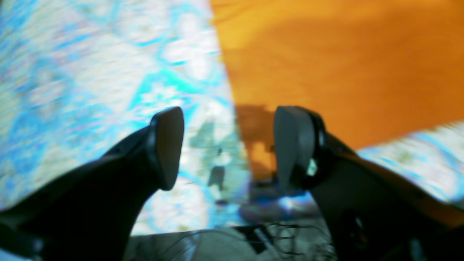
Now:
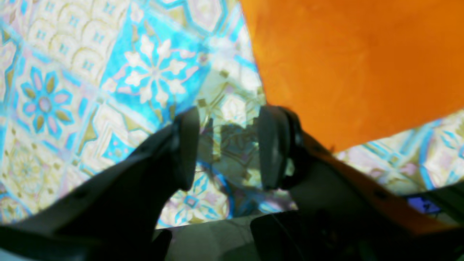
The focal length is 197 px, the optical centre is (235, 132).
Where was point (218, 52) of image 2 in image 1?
[207, 93]
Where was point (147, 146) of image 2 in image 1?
on the gripper
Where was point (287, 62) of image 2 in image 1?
[255, 101]
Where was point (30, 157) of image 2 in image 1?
[62, 167]
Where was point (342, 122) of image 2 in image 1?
hidden
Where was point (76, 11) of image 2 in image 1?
[116, 66]
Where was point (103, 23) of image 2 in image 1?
[132, 74]
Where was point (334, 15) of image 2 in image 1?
[287, 70]
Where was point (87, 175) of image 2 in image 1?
hidden
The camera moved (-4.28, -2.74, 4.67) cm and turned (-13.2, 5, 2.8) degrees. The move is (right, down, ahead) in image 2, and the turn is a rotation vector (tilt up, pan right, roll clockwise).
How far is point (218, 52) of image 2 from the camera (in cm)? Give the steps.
In image 1: (207, 93)
Lens distortion: small
Corrected for the turn = (207, 93) rotated by (13.2, -5, -2.8) degrees = (183, 43)
Parallax in x = 183 − 218 = -35 px
Pixels from centre = 183 − 235 = -52 px
Depth = (focal length × move right − pixels from centre × move ahead) / parallax = (197 × (-4.28) − (-52) × 4.67) / (-35) = (-843.16 − (-242.84)) / (-35) = -600.32 / (-35) = 17.2 cm
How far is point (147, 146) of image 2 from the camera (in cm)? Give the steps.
In image 1: it moves with the camera, so can't triangulate
Estimated depth ≈ 8.4 cm
